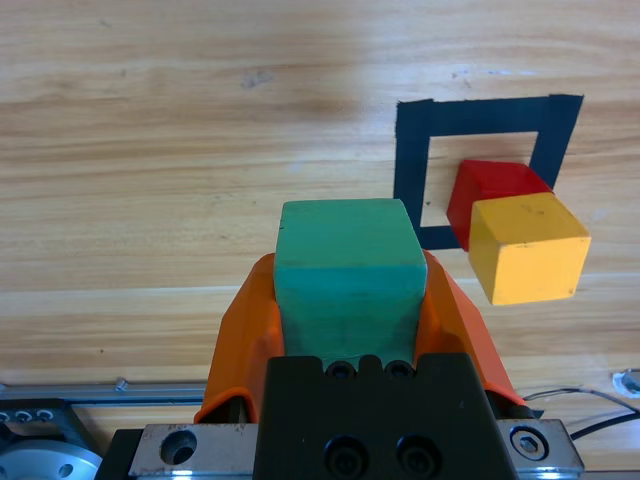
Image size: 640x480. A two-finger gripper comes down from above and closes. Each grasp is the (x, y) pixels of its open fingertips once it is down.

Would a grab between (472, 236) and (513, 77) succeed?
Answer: No

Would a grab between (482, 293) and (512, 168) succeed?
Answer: Yes

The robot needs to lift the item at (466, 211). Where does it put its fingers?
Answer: [[483, 295], [539, 161]]

